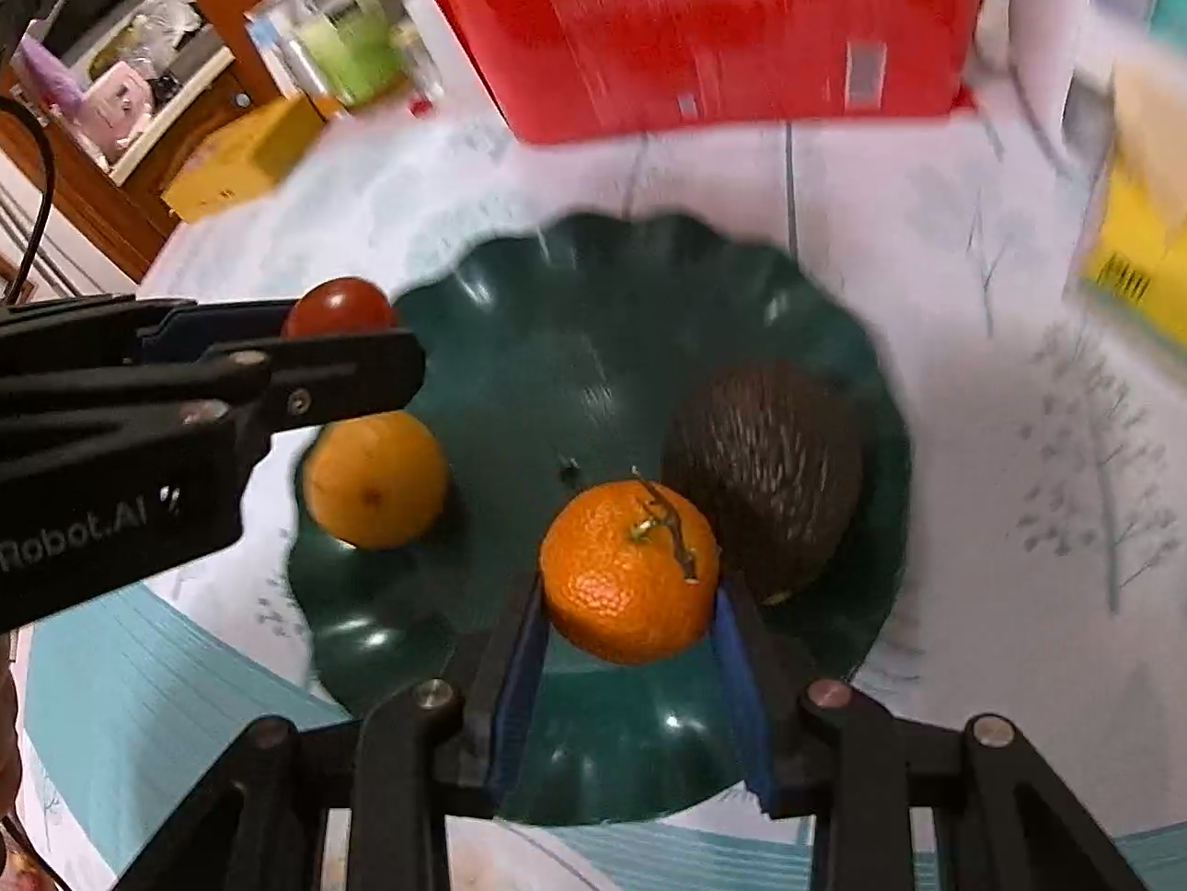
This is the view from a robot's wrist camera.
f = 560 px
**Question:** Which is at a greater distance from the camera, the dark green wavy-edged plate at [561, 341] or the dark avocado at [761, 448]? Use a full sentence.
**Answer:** Between the dark avocado at [761, 448] and the dark green wavy-edged plate at [561, 341], the one that lies farther from the camera is the dark green wavy-edged plate.

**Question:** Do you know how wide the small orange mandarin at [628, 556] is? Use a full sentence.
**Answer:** To fit around the small orange mandarin at [628, 556], the fingers should spread 0.036 m.

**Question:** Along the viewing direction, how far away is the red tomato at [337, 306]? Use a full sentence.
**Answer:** The camera sees the red tomato at [337, 306] at a depth of 0.126 m.

